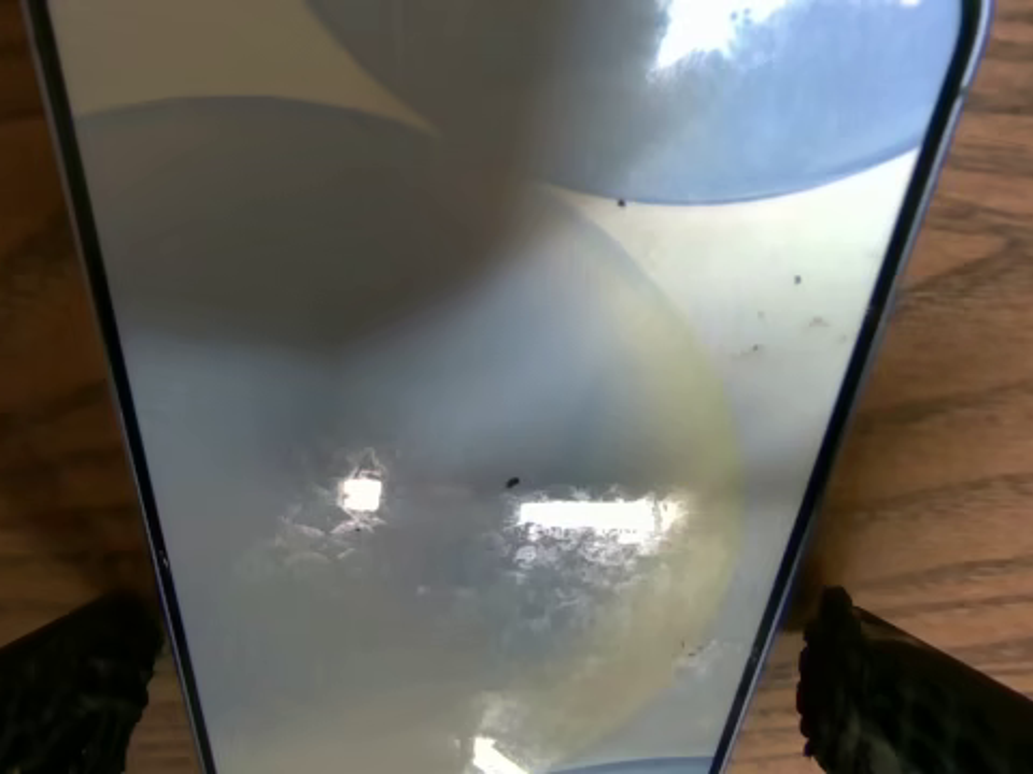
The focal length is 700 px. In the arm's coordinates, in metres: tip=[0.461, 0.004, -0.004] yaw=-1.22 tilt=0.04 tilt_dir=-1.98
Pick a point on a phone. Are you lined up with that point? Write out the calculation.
Phone: pixel (498, 235)
Going straight down, the gripper lands at: (476, 635)
Offset right in the image ≈ 0.002 m
Offset up in the image ≈ 0.057 m
Image right, in the arm's axes = (cos(yaw), sin(yaw)) = (cos(-1.22), sin(-1.22)) = (0.344, -0.939)
Image up, in the arm's axes = (-sin(yaw), cos(yaw)) = (0.939, 0.344)
Move = offset right × image right + offset up × image up = 0.002 × (0.344, -0.939) + 0.057 × (0.939, 0.344) = (0.054, 0.018) m
Target = tip + move = (0.461, 0.004) + (0.054, 0.018) = (0.515, 0.022) m
Length of the move = √(0.054² + 0.018²) = 0.057 m
Lined up (within 0.02 m)? 0.057 ≥ 0.02, so no
